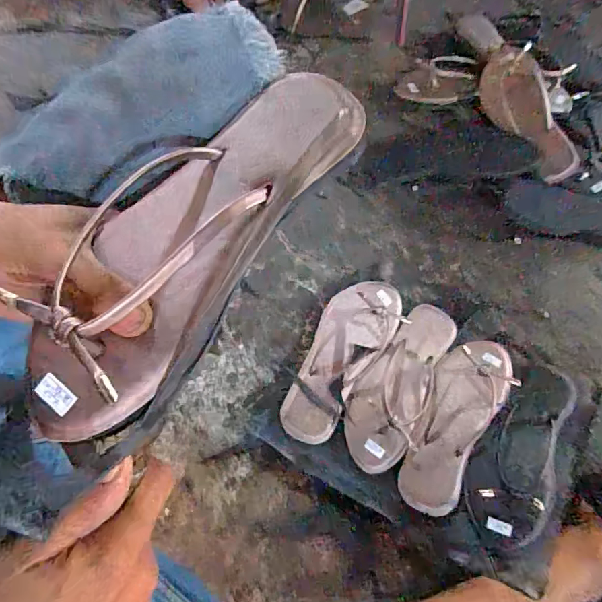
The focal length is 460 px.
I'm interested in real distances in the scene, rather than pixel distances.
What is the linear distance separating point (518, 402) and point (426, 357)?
0.124 meters

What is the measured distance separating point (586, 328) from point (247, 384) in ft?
1.607

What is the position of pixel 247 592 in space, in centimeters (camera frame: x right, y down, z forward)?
(-6.0, 32.8, 51.1)

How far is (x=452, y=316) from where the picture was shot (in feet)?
2.133

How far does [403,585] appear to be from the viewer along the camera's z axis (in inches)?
19.42

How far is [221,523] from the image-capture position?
0.540 metres

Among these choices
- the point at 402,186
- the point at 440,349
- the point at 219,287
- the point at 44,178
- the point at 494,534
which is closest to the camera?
the point at 219,287

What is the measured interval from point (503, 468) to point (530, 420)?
0.243 feet

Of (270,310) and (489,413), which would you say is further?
(270,310)

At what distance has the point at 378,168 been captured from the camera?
74.7cm

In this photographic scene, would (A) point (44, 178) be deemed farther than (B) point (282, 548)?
No

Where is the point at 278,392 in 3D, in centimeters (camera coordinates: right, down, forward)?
(-3.0, 12.3, 60.9)

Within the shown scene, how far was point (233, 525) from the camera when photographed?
0.540m

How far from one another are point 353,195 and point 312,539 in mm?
489

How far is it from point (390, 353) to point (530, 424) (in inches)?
7.42

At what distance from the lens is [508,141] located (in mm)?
736

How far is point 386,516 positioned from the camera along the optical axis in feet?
1.734

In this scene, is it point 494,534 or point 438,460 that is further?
point 438,460

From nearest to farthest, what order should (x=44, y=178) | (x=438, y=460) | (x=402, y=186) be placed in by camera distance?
1. (x=44, y=178)
2. (x=438, y=460)
3. (x=402, y=186)

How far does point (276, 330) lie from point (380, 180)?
11.98 inches

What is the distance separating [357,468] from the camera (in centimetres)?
55.6

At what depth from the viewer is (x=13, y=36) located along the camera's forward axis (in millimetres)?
836

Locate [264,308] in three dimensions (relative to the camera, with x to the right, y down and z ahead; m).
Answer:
(-0.052, 0.011, 0.650)
